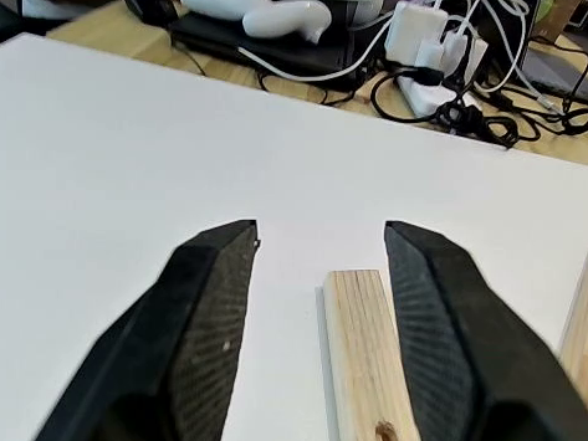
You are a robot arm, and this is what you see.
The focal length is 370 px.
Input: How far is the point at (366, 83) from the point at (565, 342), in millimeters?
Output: 433
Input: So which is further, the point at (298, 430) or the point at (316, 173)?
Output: point at (316, 173)
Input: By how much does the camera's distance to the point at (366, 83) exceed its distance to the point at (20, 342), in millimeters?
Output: 361
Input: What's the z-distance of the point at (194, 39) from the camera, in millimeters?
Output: 515
